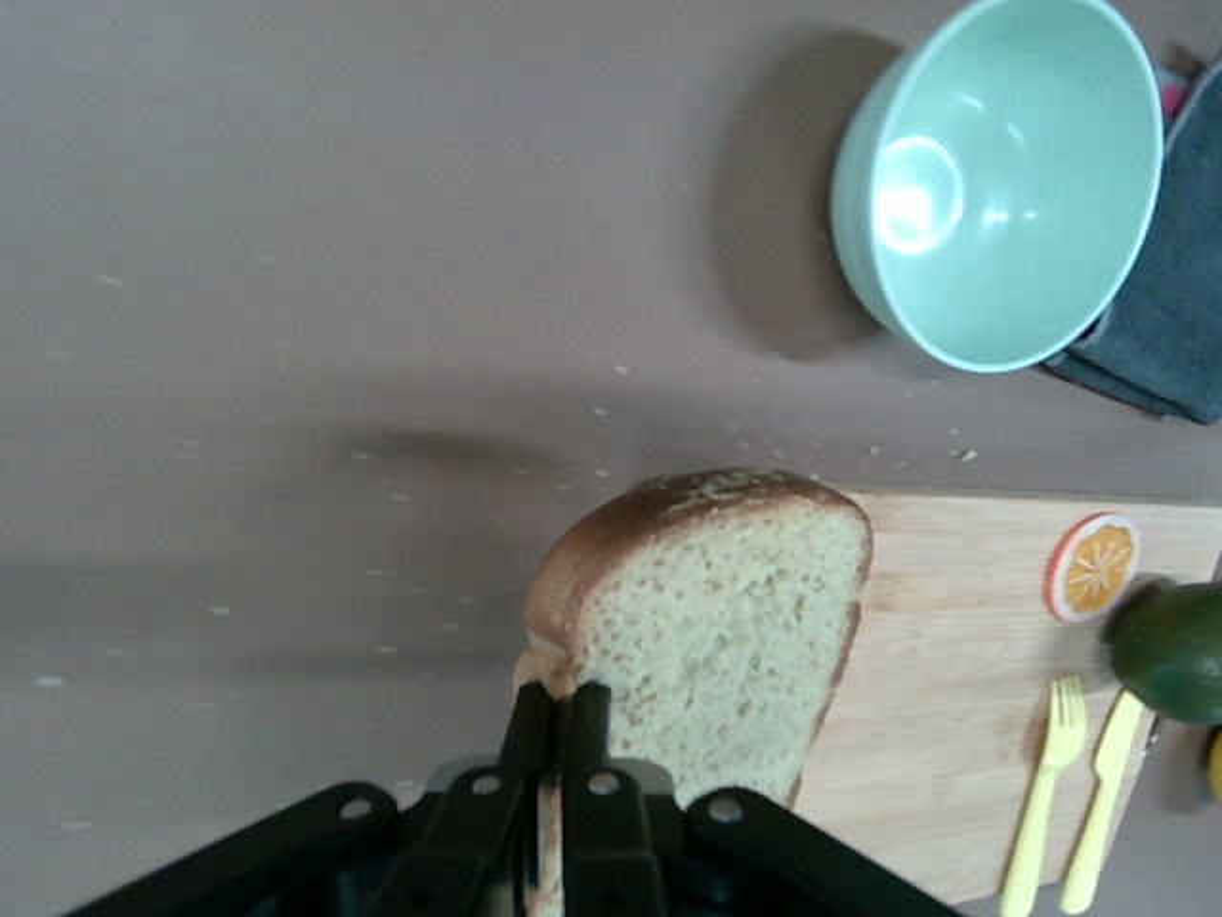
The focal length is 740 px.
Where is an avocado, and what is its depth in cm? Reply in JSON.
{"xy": [1165, 631], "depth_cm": 34.5}
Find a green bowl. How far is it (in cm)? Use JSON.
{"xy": [995, 182], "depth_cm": 27.7}
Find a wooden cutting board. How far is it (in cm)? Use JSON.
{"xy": [923, 759], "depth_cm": 36.3}
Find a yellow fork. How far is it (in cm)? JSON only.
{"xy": [1066, 707], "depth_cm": 37.5}
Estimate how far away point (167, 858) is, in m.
0.268
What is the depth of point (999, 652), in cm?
35.8
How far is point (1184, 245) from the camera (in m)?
0.322
